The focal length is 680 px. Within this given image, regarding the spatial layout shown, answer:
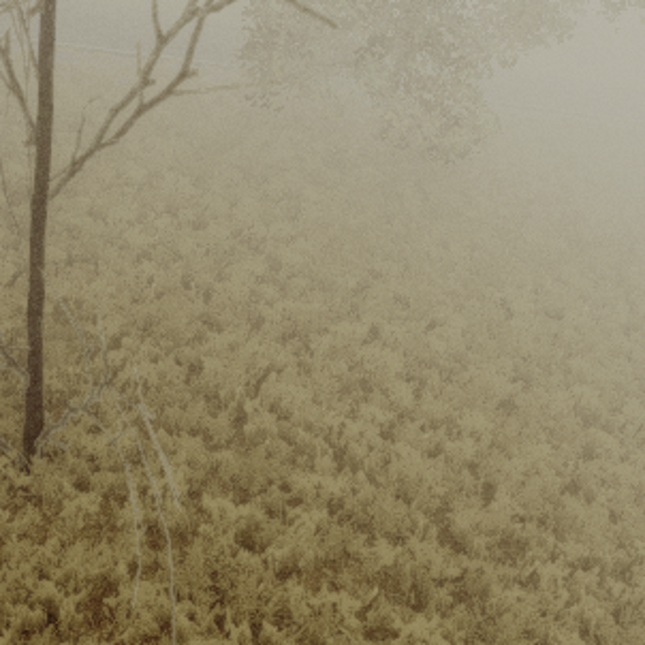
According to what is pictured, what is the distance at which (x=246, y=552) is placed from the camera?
8.01 meters

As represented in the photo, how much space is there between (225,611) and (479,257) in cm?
1039

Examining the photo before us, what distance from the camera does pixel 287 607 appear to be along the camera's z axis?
8090 millimetres

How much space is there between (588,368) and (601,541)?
3994 mm

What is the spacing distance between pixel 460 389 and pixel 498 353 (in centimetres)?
190

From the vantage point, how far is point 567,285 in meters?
15.6

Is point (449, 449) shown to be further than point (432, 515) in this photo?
Yes

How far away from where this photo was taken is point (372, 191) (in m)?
17.4

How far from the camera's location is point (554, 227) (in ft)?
60.9

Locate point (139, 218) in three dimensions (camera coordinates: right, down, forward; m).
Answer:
(-3.85, -2.23, 14.04)

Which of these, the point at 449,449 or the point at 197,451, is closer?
the point at 197,451

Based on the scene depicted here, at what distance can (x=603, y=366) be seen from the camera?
13.1 metres

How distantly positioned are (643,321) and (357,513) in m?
9.26

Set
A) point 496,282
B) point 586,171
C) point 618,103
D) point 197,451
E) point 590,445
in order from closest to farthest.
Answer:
point 197,451
point 590,445
point 496,282
point 586,171
point 618,103

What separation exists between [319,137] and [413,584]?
1376 cm

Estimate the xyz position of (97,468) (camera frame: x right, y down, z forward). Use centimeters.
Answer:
(-285, 177, 887)

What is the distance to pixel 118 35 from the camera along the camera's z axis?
2377cm

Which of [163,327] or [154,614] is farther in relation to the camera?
[163,327]

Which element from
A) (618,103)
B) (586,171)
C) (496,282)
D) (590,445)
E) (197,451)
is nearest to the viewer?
(197,451)

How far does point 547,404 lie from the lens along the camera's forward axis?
11.2 m

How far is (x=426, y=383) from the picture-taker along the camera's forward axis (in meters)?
11.8
